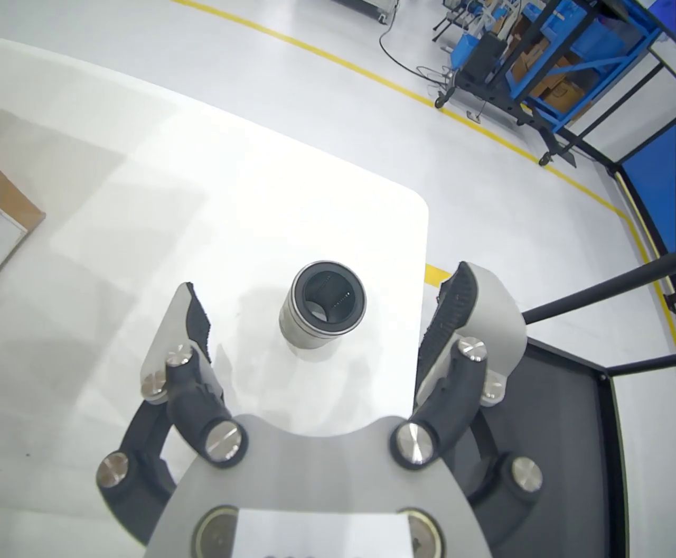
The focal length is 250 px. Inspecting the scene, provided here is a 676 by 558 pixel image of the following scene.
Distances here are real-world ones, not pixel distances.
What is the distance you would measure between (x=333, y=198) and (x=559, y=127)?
3156mm

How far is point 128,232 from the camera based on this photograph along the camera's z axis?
0.216 metres

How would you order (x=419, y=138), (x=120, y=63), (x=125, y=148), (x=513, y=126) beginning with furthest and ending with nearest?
(x=513, y=126) → (x=419, y=138) → (x=120, y=63) → (x=125, y=148)

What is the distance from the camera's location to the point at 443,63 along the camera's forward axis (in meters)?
2.254

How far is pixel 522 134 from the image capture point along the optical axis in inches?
82.18

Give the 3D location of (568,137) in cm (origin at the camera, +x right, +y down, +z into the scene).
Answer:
(229.7, -126.0, 217.2)

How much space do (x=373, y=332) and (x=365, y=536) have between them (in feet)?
0.657

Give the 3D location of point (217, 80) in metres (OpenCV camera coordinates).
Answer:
(-0.583, -1.003, 1.278)

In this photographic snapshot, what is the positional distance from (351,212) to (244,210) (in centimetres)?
12.0

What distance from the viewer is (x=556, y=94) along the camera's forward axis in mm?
2091

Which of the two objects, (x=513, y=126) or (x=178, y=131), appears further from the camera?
(x=513, y=126)

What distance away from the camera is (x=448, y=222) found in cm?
129.3

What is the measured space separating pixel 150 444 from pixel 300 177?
277mm

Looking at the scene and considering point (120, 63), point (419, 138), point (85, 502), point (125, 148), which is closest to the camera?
point (85, 502)

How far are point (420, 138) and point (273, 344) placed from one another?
1745 mm

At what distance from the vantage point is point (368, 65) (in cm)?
179.7

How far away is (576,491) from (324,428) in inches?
26.06

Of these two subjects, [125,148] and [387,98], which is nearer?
[125,148]

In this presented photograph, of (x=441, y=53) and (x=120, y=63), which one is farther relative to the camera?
(x=441, y=53)

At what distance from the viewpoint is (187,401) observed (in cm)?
6.6

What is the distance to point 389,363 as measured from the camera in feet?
0.757

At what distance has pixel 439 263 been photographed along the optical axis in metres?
1.148

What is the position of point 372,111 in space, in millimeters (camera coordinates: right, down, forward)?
(273, -994, 1541)
